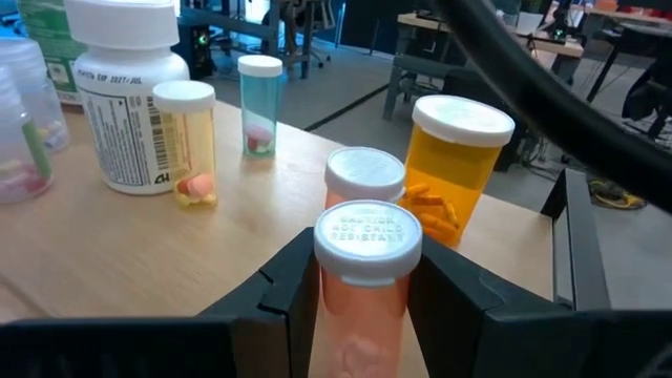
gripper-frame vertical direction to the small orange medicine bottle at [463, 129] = Up.
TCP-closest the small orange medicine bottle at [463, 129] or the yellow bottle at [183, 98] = The small orange medicine bottle.
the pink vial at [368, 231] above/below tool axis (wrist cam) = Up 16 millimetres.
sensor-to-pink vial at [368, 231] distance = 83 millimetres.
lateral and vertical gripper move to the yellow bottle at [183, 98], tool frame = Left 74 millimetres; up 40 millimetres.
